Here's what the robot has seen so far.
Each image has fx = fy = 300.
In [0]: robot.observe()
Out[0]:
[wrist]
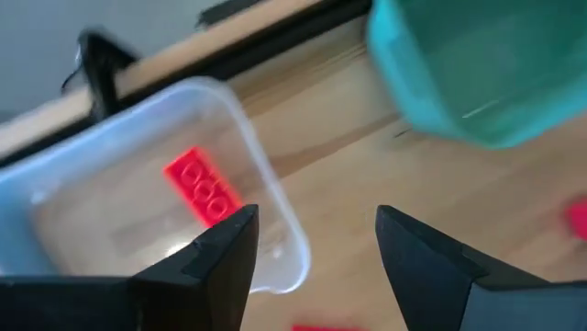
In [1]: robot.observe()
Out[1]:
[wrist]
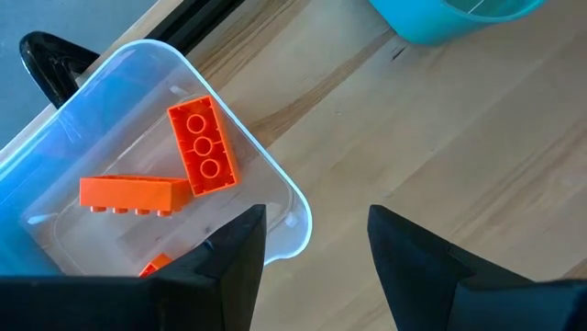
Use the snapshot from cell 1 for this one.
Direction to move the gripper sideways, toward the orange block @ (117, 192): left.
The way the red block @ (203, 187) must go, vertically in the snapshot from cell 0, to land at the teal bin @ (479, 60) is up.
